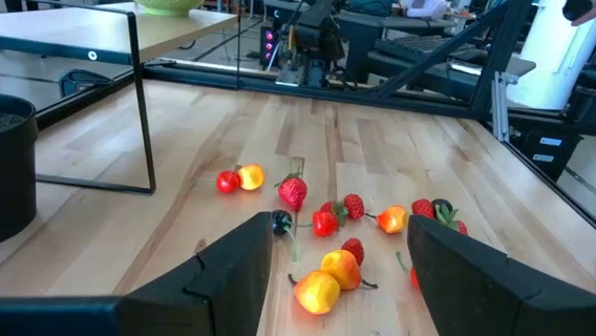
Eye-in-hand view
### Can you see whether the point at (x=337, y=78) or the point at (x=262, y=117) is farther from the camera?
point at (x=337, y=78)

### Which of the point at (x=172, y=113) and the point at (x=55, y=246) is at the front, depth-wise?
point at (x=55, y=246)

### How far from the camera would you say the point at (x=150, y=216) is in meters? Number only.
0.349

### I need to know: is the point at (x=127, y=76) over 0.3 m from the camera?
yes

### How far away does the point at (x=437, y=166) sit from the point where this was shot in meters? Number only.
0.518

